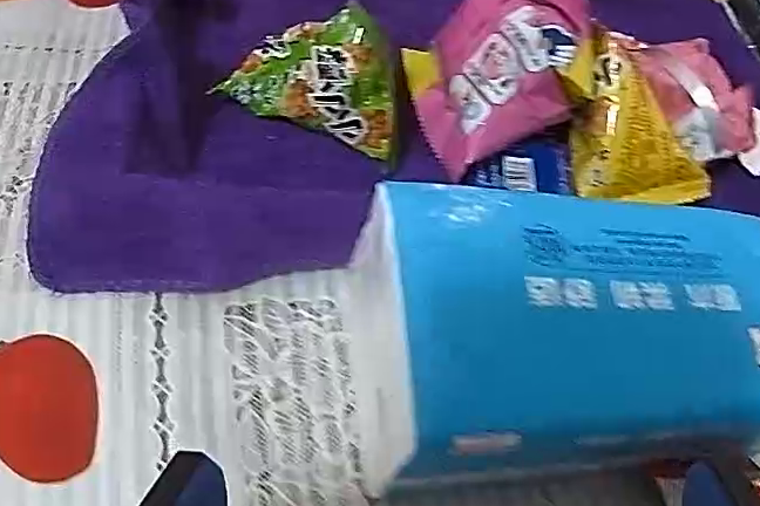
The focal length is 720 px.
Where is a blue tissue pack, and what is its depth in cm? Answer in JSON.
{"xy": [536, 335], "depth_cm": 20.1}
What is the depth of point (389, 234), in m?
0.21
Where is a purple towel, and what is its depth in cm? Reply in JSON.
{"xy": [164, 186], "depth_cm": 22.1}
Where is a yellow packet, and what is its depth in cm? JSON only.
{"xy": [628, 155], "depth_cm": 30.3}
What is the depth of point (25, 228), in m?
0.23
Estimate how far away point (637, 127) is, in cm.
30.1
